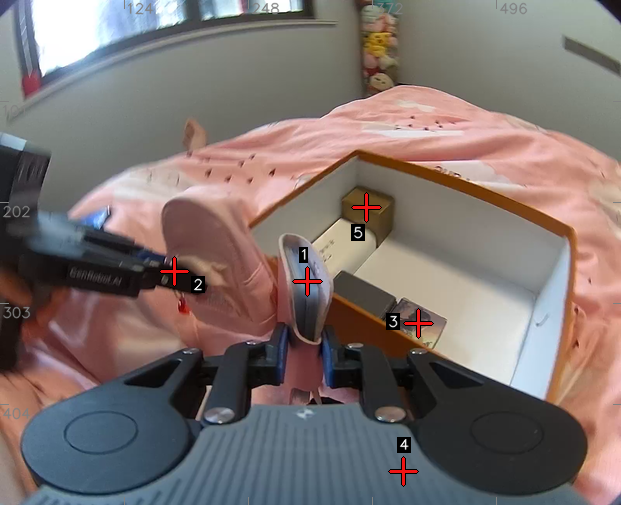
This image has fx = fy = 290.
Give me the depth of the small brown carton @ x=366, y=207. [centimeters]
35.9
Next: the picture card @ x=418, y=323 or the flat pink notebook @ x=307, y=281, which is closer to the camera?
flat pink notebook
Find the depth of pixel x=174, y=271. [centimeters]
18.5
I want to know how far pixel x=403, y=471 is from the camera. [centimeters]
4.0
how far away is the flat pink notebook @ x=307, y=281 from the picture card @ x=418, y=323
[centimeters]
18.1
